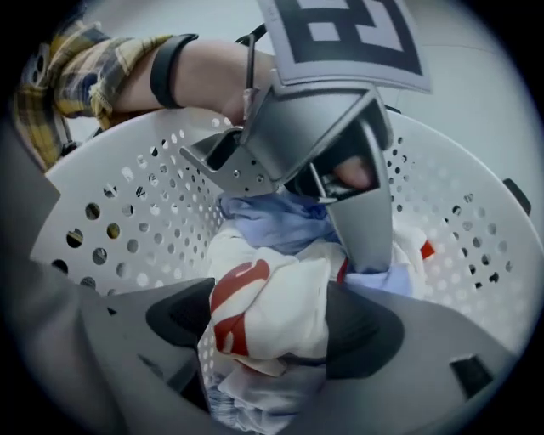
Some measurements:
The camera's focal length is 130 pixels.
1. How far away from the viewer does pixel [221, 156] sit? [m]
About 0.104 meters from the camera.
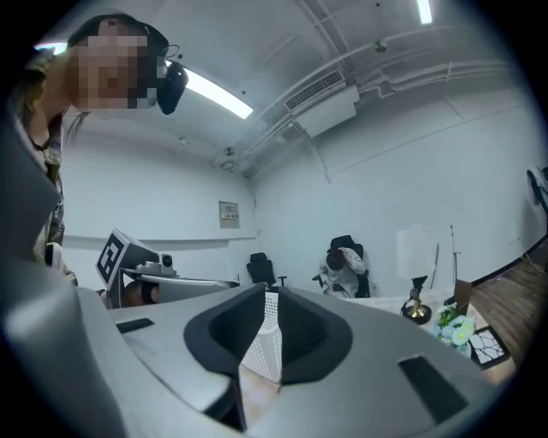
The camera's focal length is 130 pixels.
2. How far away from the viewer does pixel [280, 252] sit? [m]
About 2.360 meters from the camera.
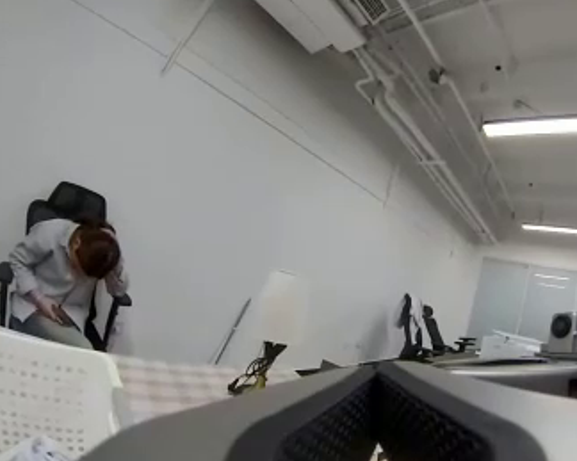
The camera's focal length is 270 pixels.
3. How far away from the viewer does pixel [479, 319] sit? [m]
About 4.533 meters from the camera.
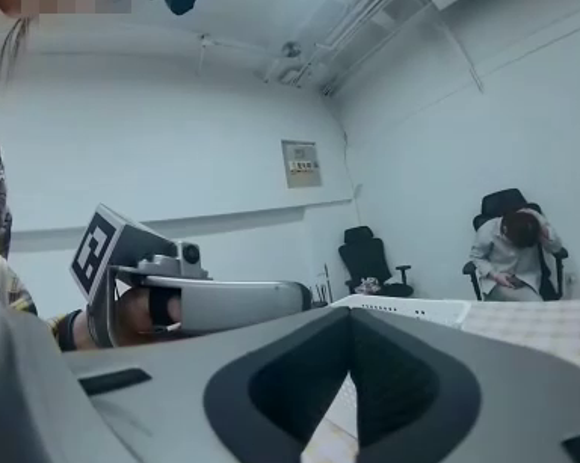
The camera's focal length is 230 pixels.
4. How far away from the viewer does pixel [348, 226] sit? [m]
About 2.581 meters from the camera.
